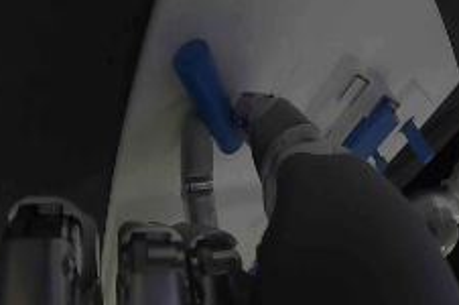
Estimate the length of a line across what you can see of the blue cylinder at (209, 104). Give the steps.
Physical span ≈ 5.1 cm
Edge pixels: (186, 43), (228, 153)
Apparent span = √((228 − 186)² + (153 − 43)²) = 118 px
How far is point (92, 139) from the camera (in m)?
0.110
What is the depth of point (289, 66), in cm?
13.7
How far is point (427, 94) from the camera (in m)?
0.269
